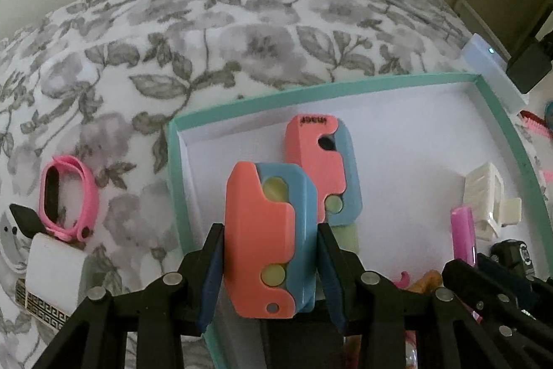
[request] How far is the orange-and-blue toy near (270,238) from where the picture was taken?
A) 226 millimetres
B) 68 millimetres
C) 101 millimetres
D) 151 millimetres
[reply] C)
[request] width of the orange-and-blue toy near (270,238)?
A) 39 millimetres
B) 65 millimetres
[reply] A)
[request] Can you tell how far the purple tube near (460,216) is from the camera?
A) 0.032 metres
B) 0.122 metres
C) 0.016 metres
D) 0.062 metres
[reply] B)
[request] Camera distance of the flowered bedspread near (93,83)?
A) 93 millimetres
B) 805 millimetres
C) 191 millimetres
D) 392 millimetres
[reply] C)
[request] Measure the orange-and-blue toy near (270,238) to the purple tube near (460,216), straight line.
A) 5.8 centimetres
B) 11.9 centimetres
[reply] B)
